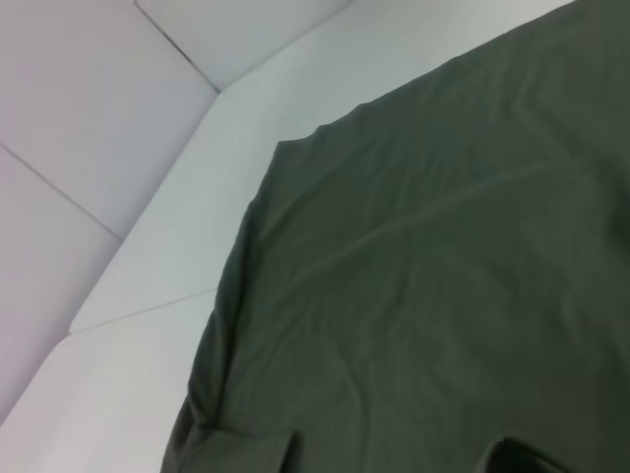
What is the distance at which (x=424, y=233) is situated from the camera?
1.461 ft

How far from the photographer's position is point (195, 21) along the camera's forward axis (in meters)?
1.085

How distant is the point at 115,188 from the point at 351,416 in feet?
2.506

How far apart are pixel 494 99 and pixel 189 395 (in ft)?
1.146

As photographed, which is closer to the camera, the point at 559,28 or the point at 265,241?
the point at 559,28

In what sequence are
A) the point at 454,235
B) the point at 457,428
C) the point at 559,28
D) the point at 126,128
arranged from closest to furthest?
the point at 457,428 → the point at 454,235 → the point at 559,28 → the point at 126,128

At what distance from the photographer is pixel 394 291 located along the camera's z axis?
424 mm

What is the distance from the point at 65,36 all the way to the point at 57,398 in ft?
1.987

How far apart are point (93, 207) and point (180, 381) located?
523 mm

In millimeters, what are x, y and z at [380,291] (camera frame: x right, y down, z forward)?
(43, 38, 435)

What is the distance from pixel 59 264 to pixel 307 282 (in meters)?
0.566

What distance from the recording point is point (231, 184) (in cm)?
81.3

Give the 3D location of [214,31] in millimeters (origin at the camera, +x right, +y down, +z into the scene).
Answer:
(-194, -377, 1089)

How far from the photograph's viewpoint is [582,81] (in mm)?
438

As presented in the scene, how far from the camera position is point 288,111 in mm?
851

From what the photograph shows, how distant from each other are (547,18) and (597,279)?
309 millimetres

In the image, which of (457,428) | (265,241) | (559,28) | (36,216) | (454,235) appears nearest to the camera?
(457,428)

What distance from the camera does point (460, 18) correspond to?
662mm

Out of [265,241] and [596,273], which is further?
[265,241]

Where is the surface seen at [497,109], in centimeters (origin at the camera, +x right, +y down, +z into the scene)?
(14.4, -10.5, 48.8)

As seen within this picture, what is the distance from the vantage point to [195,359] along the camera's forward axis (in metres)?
0.507

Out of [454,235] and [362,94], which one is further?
[362,94]

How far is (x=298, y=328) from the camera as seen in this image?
0.472 m
